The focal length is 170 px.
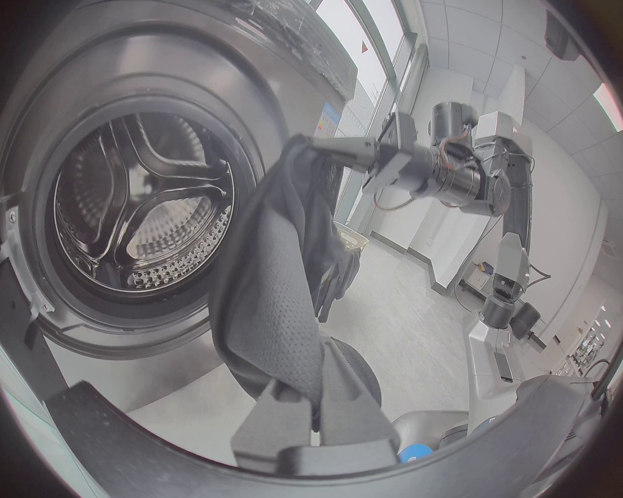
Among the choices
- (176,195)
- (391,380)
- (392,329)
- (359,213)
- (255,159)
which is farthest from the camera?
(359,213)

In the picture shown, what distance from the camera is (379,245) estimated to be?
2.126 meters

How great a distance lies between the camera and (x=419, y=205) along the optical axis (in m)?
1.891

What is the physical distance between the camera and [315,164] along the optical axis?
0.547 feet

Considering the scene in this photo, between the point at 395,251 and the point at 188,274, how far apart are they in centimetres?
234.1

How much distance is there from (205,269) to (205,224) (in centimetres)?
26.2

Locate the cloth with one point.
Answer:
(273, 291)

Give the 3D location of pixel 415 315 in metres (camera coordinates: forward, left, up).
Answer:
(1.014, -0.725, -0.464)

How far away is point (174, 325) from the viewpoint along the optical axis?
226mm

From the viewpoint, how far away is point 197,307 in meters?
0.258

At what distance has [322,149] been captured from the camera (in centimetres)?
15.8

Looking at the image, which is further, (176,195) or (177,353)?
(176,195)

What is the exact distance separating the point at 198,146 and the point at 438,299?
1.969 m

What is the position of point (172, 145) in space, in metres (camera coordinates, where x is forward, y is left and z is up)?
(0.296, 0.339, 0.253)

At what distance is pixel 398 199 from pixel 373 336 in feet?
5.962

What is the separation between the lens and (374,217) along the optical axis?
86.57 inches

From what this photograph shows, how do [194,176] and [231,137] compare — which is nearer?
[231,137]

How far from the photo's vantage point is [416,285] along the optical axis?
143.9 cm
